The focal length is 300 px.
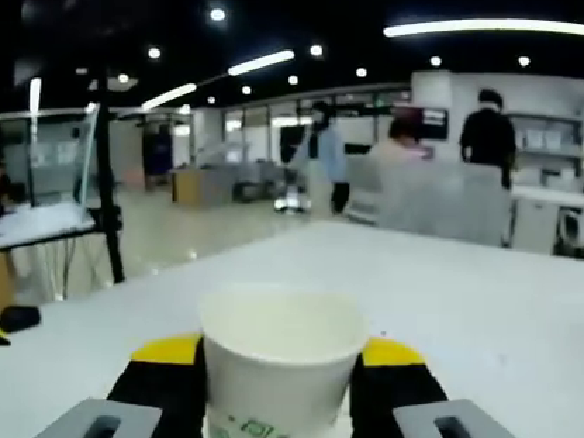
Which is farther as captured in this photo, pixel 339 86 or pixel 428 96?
pixel 339 86

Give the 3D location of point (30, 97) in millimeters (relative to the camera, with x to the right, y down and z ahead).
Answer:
(-4703, -2151, 3482)

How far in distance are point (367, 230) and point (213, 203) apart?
4.41 metres

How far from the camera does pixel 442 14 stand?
257.7 centimetres

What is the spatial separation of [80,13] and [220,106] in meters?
5.26

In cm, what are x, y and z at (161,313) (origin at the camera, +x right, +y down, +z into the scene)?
(-23.3, 17.3, 48.3)

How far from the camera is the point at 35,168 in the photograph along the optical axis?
3.95m

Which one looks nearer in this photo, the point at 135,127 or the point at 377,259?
the point at 377,259

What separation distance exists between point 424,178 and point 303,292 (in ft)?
3.22

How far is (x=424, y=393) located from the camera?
2.66 inches

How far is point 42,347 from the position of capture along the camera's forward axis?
316 millimetres

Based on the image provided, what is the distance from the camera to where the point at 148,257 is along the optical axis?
2873 mm

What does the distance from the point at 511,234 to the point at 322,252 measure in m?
2.13

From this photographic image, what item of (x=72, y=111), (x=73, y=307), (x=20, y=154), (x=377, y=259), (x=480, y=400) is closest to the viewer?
(x=480, y=400)

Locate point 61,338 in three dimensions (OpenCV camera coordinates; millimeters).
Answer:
(-372, 203, 350)

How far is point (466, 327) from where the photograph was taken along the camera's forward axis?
0.42 m

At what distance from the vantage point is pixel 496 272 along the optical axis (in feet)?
2.05

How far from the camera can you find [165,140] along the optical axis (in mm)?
5227

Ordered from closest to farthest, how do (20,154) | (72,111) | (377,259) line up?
1. (377,259)
2. (20,154)
3. (72,111)

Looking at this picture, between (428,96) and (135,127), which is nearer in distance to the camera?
(428,96)

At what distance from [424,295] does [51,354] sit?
681mm

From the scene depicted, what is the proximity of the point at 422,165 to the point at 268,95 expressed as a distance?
16.063ft

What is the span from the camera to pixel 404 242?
35.58 inches
